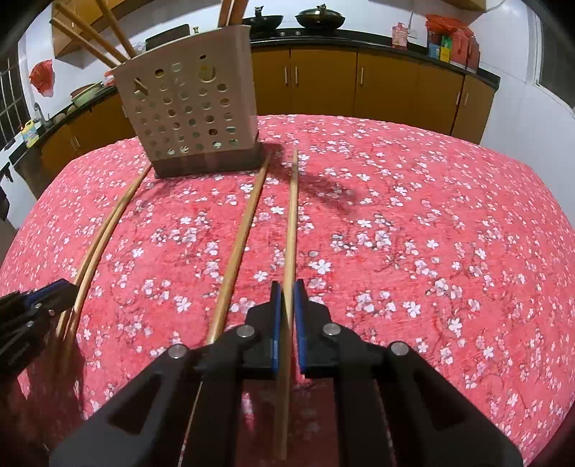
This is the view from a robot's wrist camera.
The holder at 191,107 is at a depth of 0.161 m.
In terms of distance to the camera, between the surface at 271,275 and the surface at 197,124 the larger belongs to the surface at 197,124.
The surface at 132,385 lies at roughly 0.045 m from the camera.
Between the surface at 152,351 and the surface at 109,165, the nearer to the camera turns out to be the surface at 152,351.
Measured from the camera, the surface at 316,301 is 0.124 m away.
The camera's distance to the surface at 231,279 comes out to 0.134 m.
